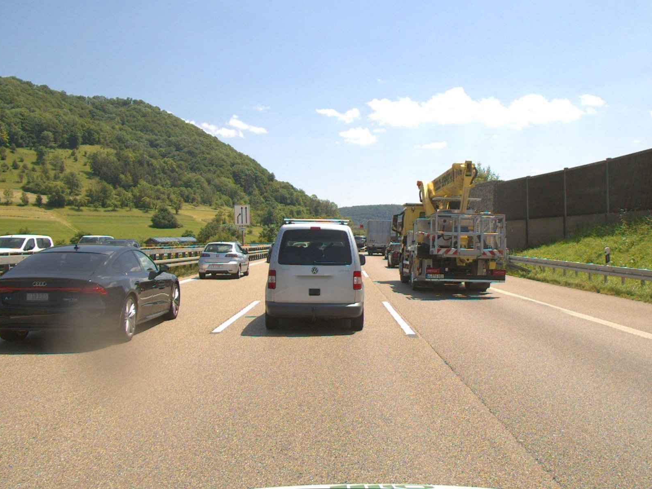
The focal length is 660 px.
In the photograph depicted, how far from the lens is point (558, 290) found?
69.1ft

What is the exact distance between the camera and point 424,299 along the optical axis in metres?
17.9

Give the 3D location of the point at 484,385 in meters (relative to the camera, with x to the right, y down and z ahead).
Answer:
(1.71, 1.45, 7.06)

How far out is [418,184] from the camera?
25201 millimetres

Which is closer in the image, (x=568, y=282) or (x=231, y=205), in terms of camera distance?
(x=568, y=282)

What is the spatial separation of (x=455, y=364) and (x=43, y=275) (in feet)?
18.0

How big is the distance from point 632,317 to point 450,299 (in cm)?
518

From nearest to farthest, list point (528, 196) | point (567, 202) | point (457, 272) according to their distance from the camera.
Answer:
point (457, 272) < point (567, 202) < point (528, 196)

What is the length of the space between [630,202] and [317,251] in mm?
26799

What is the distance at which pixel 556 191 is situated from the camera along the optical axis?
136ft

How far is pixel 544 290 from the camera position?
69.6 feet

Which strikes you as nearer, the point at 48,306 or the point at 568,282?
the point at 48,306

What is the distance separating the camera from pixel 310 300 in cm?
1074

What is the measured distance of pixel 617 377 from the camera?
24.4 ft

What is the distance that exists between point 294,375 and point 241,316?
603cm

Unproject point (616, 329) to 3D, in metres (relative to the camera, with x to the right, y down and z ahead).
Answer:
(5.17, 1.45, 11.56)

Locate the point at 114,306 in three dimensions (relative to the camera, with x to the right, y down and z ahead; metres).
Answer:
(-2.94, 0.82, 9.24)

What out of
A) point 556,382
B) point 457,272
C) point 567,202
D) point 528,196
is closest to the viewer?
point 556,382

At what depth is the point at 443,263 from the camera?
19973 millimetres

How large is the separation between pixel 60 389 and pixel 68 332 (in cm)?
197

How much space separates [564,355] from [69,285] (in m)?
6.70

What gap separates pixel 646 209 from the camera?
3156cm

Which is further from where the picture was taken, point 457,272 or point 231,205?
point 231,205
